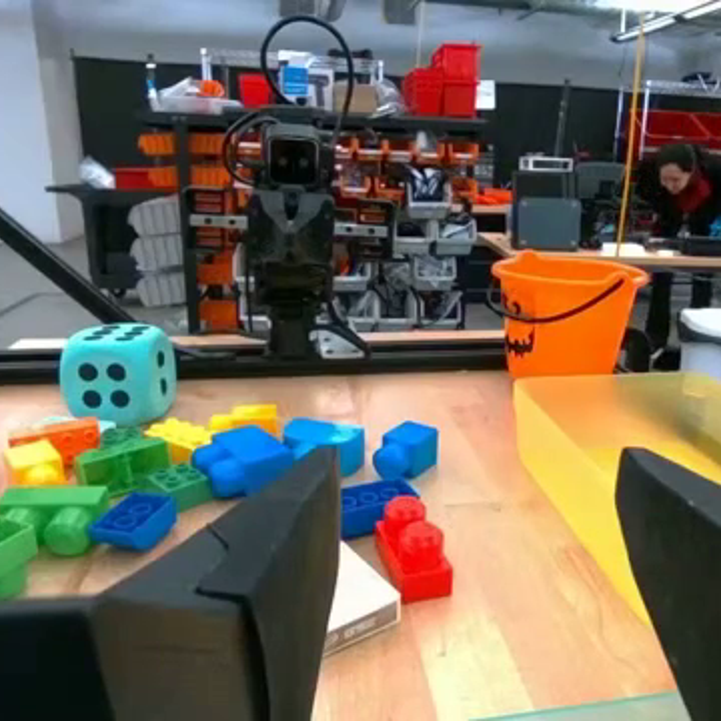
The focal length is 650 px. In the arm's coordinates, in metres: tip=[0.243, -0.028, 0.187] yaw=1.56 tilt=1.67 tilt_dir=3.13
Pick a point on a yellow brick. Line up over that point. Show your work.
Yellow brick: at (35, 467)
Spot straight below the gripper: below the picture
Gap right in the picture ~ -0.278 m
Gap up in the picture ~ 0.312 m
Picture right, in the arm's axes = (cos(yaw), sin(yaw)) = (cos(1.56), sin(1.56)) = (0.011, 1.000)
Picture up, in the arm's axes = (-sin(yaw), cos(yaw)) = (-1.000, 0.011)
Move = gap right * picture right + gap up * picture up = -0.278 * (0.011, 1.000) + 0.312 * (-1.000, 0.011) = (-0.315, -0.275) m
New position = tip + move = (0.243, -0.028) + (-0.315, -0.275) = (-0.072, -0.303) m
Length of the move = sqrt((-0.315)**2 + (-0.275)**2) = 0.418 m
Lined up already (within 0.02 m)? 0.418 >= 0.02, so no
